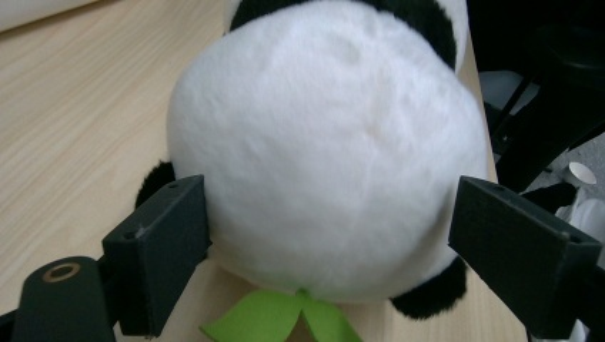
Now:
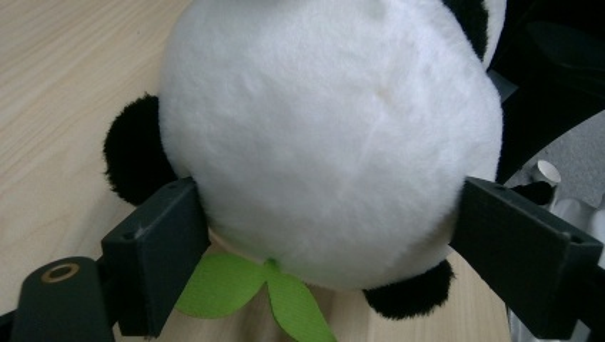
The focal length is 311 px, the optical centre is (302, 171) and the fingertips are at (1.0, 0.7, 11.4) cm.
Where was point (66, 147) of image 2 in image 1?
[114, 166]
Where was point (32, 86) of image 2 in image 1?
[85, 115]
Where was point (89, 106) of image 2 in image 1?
[131, 129]
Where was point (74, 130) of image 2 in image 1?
[120, 151]
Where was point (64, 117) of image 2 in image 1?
[111, 140]
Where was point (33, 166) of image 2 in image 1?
[88, 183]
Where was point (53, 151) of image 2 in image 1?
[103, 170]
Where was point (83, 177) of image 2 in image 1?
[128, 191]
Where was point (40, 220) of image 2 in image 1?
[96, 228]
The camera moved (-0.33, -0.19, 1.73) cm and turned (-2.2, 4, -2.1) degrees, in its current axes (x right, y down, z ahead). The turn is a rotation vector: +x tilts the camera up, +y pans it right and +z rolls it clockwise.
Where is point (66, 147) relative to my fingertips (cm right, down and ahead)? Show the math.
In image 1: (114, 166)
Lens distortion: small, but the parallax is too slight for a reliable depth
Depth ~ 15.8 cm
Right of the camera ~ -12.2 cm
Down from the camera ~ -1.2 cm
Offset = (right, down, depth) - fingertips = (-12.2, -1.2, 15.8) - (1.0, 0.7, 11.4) = (-13.2, -1.9, 4.4) cm
Would closing now pinch that exact spot? no
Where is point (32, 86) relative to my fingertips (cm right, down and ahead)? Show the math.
In image 1: (85, 115)
Lens distortion: small
Without the rotation = (85, 115) rotated by (2.2, -4, 2.1) degrees = (52, 90)
Disparity in x = 52 - 32 = 20 px
Pixels from centre = 52 - 302 = -250 px
Depth = (focal length * move right - pixels from centre * move ahead) / disparity = (311 * (-0.33) - (-250) * 1.73) / 20 = (-102.63 - (-432.5)) / 20 = 329.87 / 20 = 16.5 cm
Right of the camera ~ -14.5 cm
Down from the camera ~ -4.5 cm
Offset = (right, down, depth) - fingertips = (-14.5, -4.5, 16.5) - (1.0, 0.7, 11.4) = (-15.5, -5.2, 5.1) cm
Would closing now pinch that exact spot? no
